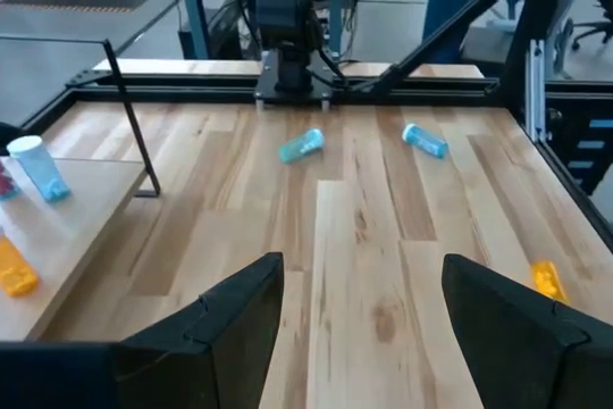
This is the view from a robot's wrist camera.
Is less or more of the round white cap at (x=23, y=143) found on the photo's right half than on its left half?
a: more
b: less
b
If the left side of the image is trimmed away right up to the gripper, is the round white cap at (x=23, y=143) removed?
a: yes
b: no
a
